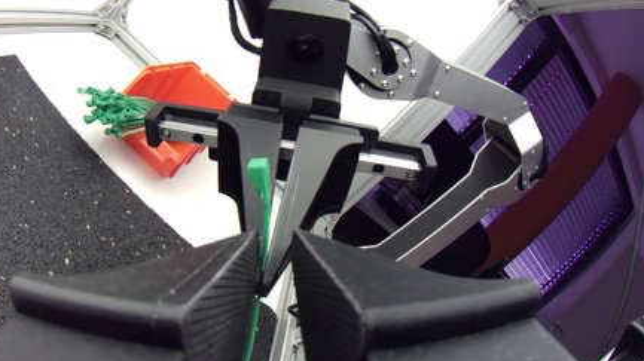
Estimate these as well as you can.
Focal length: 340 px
1. What distance separates point <127, 214> from the camera?
Approx. 375 mm
2. What distance separates point <87, 146> from the camera?
Approx. 385 mm
3. What distance separates point <369, 205> from the camera?
Approx. 1580 mm
4. What distance separates the strap located at <261, 183> from the camera?
Approx. 104 mm
5. What distance separates point <43, 34> from the camera?
Approx. 450 mm
6. What distance separates the red box located at <194, 89> from the camera?
Approx. 618 mm
